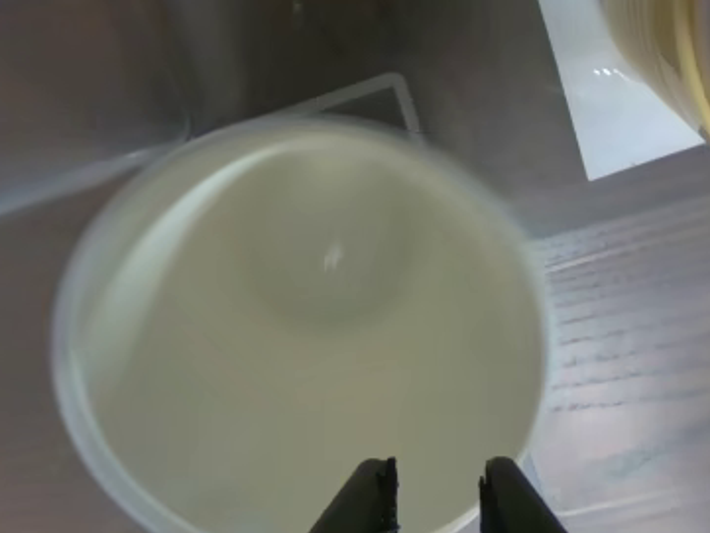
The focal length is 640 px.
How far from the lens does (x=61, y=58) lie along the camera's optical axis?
18.7 centimetres

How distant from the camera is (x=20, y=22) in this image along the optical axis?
7.27 inches

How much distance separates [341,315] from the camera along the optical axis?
0.190 metres

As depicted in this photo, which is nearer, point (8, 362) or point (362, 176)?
point (362, 176)

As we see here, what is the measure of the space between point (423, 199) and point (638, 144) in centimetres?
6.3

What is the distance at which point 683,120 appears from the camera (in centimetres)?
16.8

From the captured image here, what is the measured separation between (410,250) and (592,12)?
0.268 feet

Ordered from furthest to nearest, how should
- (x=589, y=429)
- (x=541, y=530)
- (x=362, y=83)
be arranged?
(x=589, y=429)
(x=362, y=83)
(x=541, y=530)

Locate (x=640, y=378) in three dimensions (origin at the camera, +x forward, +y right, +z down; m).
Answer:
(0.204, 0.095, 0.037)

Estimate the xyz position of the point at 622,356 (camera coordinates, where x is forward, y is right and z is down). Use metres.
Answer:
(0.202, 0.088, 0.030)

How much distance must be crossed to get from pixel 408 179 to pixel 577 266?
60mm

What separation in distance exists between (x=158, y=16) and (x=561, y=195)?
0.405ft

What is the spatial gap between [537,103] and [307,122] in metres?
0.065

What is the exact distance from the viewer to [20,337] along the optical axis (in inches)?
8.84

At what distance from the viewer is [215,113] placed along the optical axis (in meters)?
0.187

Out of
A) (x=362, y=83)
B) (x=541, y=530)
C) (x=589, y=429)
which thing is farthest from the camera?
(x=589, y=429)

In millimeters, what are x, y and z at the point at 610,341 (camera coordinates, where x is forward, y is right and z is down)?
(200, 83, 24)

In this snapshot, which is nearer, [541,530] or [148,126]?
[541,530]

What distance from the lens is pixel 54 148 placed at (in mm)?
198

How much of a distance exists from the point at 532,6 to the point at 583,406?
0.129 m

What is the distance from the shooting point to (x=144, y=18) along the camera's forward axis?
7.08 inches

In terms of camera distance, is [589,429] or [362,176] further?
[589,429]

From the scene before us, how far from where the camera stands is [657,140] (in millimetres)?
173
